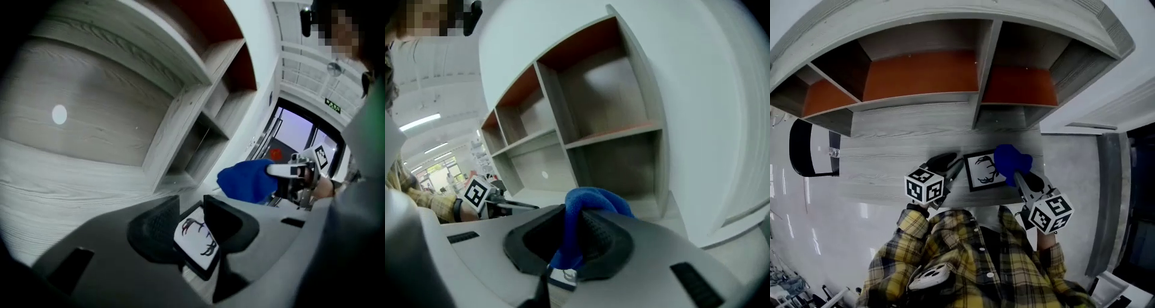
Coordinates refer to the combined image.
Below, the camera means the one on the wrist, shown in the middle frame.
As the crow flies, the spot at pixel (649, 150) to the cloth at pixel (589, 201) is 13.0 inches.
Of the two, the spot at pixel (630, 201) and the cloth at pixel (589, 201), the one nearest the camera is the cloth at pixel (589, 201).
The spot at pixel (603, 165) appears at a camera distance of 15.9 inches.
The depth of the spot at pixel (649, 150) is 12.4 inches.
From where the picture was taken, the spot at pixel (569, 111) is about 13.7 inches away.
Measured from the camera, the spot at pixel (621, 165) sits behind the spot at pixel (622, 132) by 6.4 inches.
